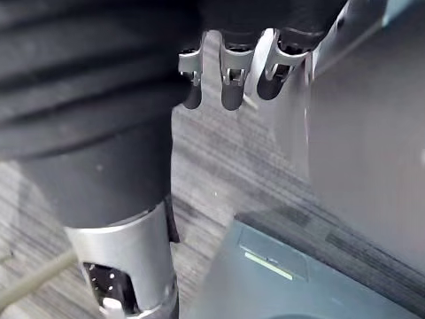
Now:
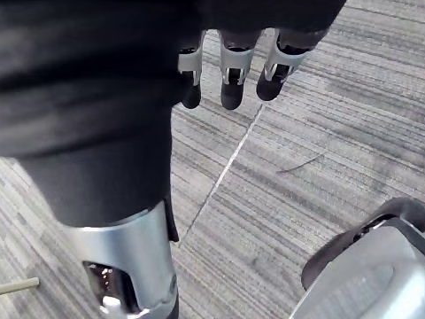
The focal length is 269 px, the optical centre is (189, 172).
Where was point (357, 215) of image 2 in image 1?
hidden
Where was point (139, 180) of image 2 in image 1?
on the gripper
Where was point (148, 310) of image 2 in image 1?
on the gripper
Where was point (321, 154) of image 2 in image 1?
out of view
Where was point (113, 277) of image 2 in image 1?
on the gripper
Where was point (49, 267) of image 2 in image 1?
hidden
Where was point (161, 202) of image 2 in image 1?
on the gripper
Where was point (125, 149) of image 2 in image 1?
on the gripper
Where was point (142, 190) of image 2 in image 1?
on the gripper
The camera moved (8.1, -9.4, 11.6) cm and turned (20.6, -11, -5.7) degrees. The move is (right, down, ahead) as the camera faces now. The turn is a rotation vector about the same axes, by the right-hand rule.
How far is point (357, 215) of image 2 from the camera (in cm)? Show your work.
In image 1: hidden, so can't triangulate
Estimated depth ≈ 40.8 cm
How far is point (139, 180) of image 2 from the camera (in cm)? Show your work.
In image 1: it moves with the camera, so can't triangulate
Estimated depth ≈ 6.2 cm
